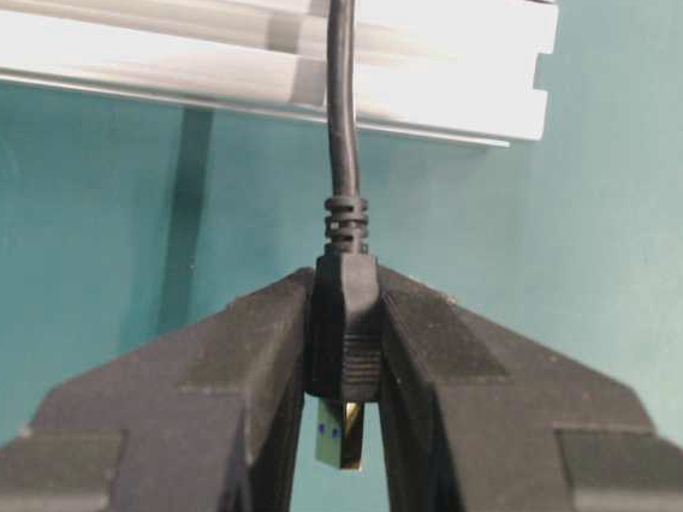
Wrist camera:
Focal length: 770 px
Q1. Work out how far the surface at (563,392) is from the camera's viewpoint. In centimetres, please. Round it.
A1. 8

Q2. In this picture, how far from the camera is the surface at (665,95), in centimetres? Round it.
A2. 20

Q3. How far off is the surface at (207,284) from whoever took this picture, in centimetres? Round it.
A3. 18

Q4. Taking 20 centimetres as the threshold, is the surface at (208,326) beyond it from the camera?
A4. no

